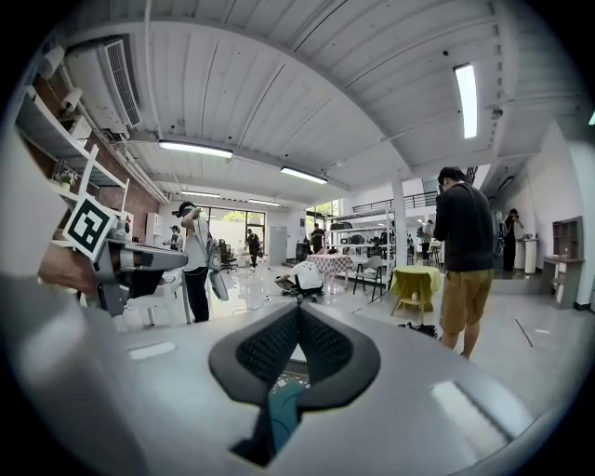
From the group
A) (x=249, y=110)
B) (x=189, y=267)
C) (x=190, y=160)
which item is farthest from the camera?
(x=190, y=160)

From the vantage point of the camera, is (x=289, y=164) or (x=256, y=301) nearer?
(x=256, y=301)

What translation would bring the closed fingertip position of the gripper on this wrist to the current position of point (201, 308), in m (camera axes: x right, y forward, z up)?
(-1.037, 1.090, -0.738)

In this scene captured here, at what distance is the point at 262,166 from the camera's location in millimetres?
3052

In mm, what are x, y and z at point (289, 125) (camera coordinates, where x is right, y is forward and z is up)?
(-157, 1843, 1670)

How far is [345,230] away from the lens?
3642 millimetres

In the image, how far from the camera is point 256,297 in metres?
2.476

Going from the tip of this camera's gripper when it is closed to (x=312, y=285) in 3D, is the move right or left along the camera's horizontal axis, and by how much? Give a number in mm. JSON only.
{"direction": "right", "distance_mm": 244}

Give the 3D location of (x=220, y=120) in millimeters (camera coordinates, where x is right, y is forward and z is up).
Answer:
(-1179, 1576, 1695)

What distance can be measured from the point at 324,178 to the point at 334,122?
139.2 centimetres

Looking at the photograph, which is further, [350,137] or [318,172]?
[318,172]

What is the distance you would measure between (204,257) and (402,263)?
3708 mm

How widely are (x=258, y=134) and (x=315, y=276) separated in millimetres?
2667

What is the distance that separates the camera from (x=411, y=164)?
2510 mm

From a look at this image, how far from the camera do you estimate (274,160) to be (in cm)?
268.1

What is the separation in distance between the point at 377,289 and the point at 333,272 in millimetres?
1139

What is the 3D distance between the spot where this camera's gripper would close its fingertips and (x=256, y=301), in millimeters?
2578

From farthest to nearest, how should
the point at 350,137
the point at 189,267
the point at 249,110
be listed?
the point at 350,137
the point at 249,110
the point at 189,267

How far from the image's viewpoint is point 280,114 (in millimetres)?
1611

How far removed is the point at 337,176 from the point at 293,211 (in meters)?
2.336

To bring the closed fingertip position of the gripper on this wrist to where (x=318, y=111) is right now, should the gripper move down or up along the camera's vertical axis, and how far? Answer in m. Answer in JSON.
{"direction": "up", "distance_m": 1.731}

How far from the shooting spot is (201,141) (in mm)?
1885

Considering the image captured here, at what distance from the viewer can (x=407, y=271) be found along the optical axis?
4.782ft

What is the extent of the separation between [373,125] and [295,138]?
1.280 m

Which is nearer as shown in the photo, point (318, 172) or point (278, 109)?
point (278, 109)

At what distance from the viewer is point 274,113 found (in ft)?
5.208

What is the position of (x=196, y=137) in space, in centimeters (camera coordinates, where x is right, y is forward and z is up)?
(-180.1, 181.3, 169.0)
